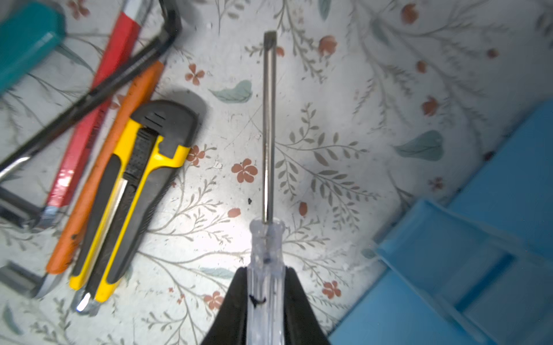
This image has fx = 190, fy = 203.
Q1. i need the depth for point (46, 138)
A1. Depth: 12.2 cm.

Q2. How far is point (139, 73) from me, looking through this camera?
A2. Its depth is about 11.1 cm.

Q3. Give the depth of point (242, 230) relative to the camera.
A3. About 14.1 cm from the camera.

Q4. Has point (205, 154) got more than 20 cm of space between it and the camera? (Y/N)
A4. N

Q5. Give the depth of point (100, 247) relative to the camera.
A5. 13.1 cm.

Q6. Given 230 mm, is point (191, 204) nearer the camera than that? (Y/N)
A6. Y

